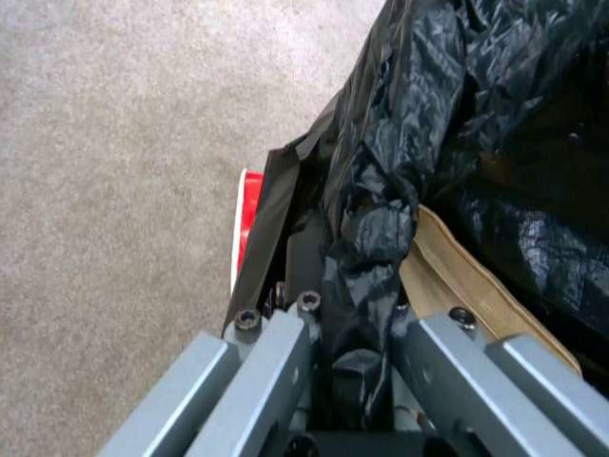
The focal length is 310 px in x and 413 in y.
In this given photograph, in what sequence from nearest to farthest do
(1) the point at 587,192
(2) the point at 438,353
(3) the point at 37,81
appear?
(2) the point at 438,353
(1) the point at 587,192
(3) the point at 37,81

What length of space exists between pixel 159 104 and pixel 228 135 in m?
0.104

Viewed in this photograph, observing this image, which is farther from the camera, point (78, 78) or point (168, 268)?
point (78, 78)

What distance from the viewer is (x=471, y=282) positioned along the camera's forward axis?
0.195 m

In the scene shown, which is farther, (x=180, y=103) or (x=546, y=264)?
(x=180, y=103)

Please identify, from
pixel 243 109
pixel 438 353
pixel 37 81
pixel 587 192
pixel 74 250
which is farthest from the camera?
pixel 243 109

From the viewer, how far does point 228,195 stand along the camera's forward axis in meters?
0.442

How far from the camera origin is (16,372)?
0.278 m

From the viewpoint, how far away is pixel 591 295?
7.18 inches

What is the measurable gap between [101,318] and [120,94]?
0.817 ft

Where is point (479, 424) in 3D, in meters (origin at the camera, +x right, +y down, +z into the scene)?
(0.036, 0.031, 0.063)

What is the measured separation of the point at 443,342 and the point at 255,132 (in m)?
0.467

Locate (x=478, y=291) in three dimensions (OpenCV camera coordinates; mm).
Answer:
(109, 30, 193)

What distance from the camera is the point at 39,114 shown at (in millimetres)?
382

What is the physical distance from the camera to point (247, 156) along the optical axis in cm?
48.2

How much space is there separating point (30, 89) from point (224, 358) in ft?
1.569

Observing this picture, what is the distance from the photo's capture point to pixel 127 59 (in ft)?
1.536

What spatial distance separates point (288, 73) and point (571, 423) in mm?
606

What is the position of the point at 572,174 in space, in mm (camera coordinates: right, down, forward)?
(150, -22, 172)

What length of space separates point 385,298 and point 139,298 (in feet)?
1.085

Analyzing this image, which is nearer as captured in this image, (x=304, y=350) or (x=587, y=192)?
(x=304, y=350)

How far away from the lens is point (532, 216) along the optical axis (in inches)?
7.62

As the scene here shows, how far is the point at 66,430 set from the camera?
0.274 m
